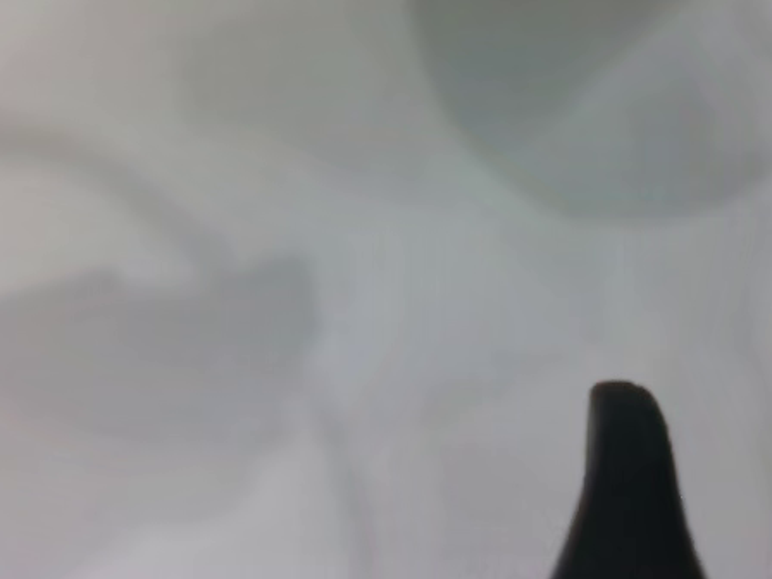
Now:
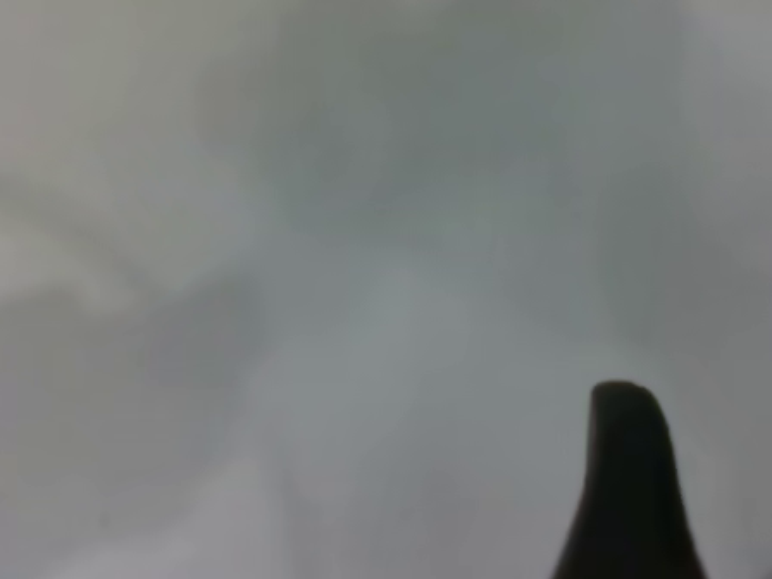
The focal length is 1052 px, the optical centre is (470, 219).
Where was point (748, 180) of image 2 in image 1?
out of view
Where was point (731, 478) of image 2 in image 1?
[763, 432]
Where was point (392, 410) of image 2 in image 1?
[393, 381]
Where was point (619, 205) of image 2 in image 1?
[638, 144]
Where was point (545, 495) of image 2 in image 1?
[564, 462]
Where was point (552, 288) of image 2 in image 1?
[566, 238]
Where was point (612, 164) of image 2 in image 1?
[629, 98]
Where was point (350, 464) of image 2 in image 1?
[350, 441]
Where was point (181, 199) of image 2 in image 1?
[144, 156]
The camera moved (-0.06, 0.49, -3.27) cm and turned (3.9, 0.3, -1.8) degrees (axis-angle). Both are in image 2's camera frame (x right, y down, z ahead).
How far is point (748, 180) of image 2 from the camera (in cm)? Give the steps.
Same point in image 1: out of view, so can't triangulate
Estimated depth: about 39.3 cm
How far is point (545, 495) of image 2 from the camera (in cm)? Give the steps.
Same point in image 1: (564, 462)
Lens distortion: small
With the camera's turn undone = (564, 462) rotated by (-3.9, -0.3, 1.8) degrees = (551, 541)
Parallax in y = 541 - 495 = 46 px
Pixels from centre = 541 - 219 = 322 px
Depth = (focal length * move down - pixels from centre * move ahead) / parallax = (1052 * 0.49 - 322 * (-3.27)) / 46 = (515.48 - (-1052.94)) / 46 = 1568.42 / 46 = 34.1 cm
